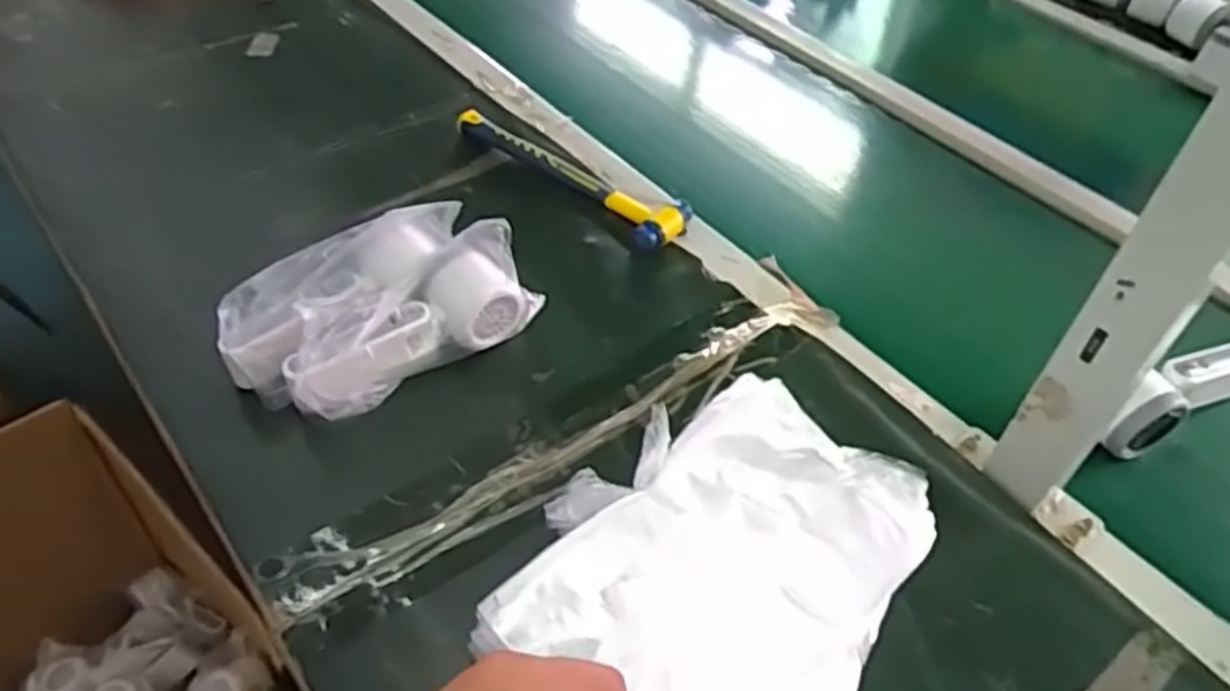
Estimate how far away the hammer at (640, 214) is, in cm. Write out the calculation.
Edge pixels: (457, 125), (687, 228)
True span parallel to the image plane ≈ 22.1 cm
Span in pixels = √((687 − 457)² + (228 − 125)²) = 252 px
Focal length ≈ 870 px
Distance from the camera = focal length × true span ÷ span in pixels = 870 × 22.1 ÷ 252 = 76.3 cm
